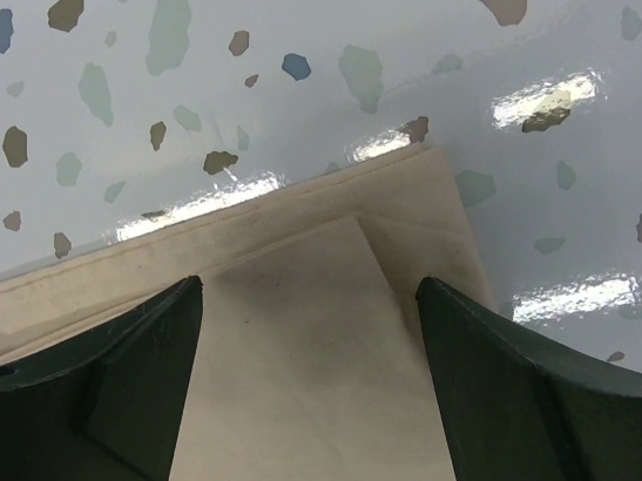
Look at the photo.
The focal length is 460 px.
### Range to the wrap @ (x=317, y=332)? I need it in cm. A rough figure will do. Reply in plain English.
The estimated depth of the wrap @ (x=317, y=332) from the camera is 16 centimeters.

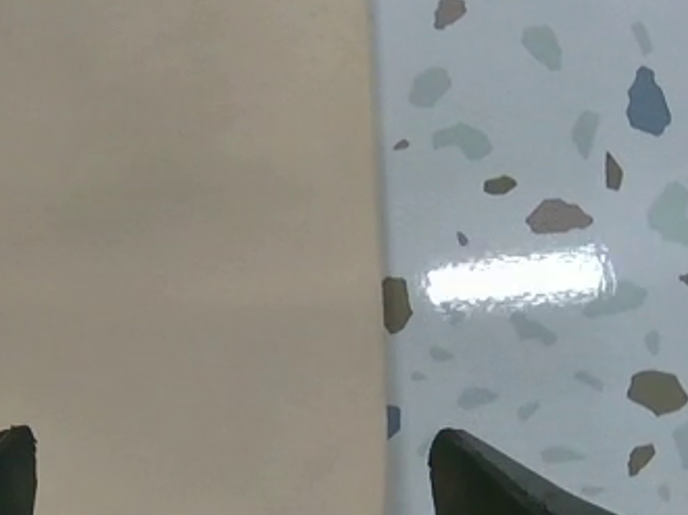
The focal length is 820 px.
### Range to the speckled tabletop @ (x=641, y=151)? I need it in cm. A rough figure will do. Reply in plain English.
The estimated depth of the speckled tabletop @ (x=641, y=151) from the camera is 29 centimeters.

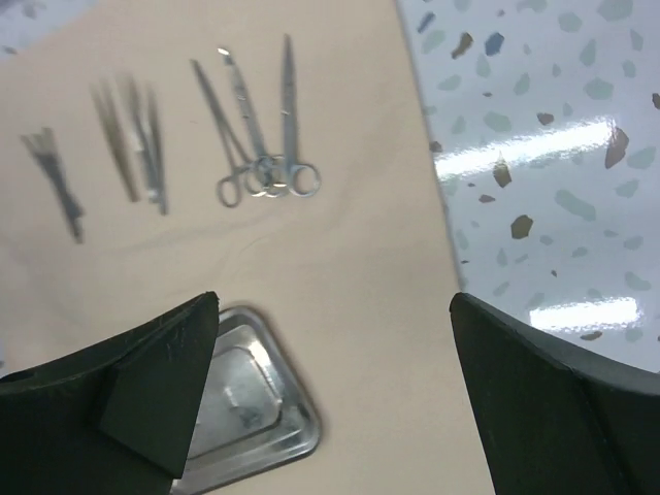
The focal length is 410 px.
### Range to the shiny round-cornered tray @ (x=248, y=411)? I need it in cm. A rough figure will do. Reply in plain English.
The estimated depth of the shiny round-cornered tray @ (x=248, y=411) from the camera is 42 centimeters.

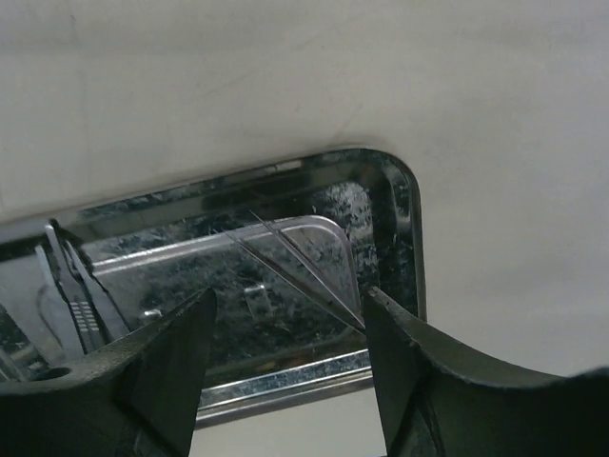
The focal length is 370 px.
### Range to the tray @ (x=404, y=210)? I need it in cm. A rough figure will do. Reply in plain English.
The estimated depth of the tray @ (x=404, y=210) from the camera is 19 centimeters.

